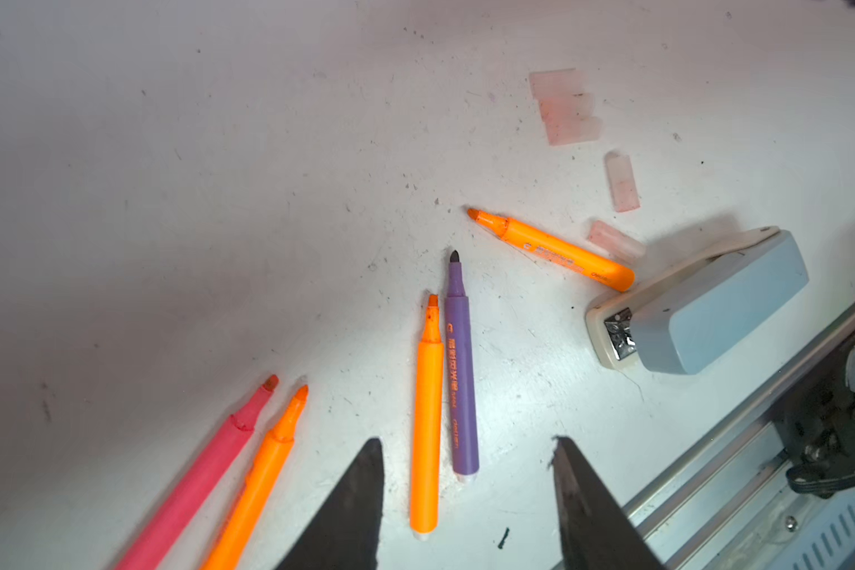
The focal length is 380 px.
- If a loop walks image rows from top to bottom, which of the orange pen at pixel column 517, row 233 or the pink pen at pixel column 137, row 564 does it hit last?
- The pink pen.
- Would moving the orange pen at pixel column 517, row 233 a bit to the left, as the camera sees it, bring it sideways closer to the pink pen at pixel column 137, row 564?
- Yes.
- Scanning this photo from bottom to top, which of the pink pen at pixel column 137, row 564 or the orange pen at pixel column 517, row 233 do you reach last?
- The orange pen.
- If the orange pen at pixel column 517, row 233 were nudged slightly to the left in the image, would the gap between it and the pink pen at pixel column 137, row 564 in the photo shrink?
- Yes.
